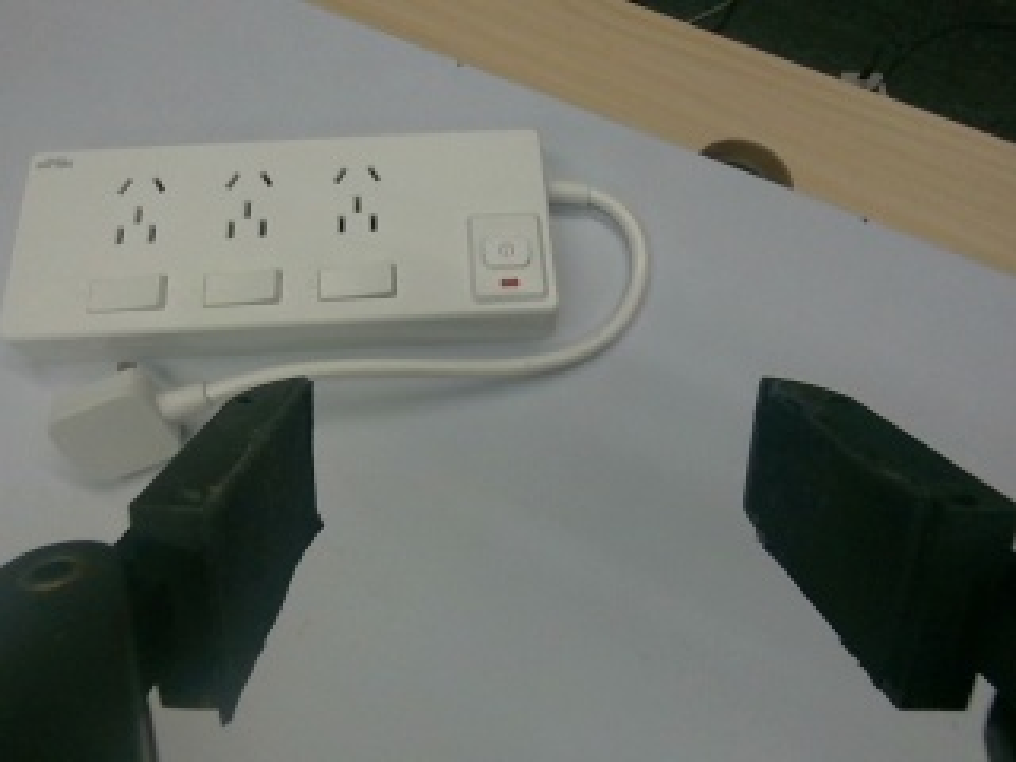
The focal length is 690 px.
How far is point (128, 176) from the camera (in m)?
0.281
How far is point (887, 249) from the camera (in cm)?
29.2
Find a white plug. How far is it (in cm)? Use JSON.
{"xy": [112, 433], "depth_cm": 24.3}
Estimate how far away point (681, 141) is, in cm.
34.0
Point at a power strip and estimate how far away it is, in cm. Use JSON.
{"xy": [242, 246], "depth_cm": 26.9}
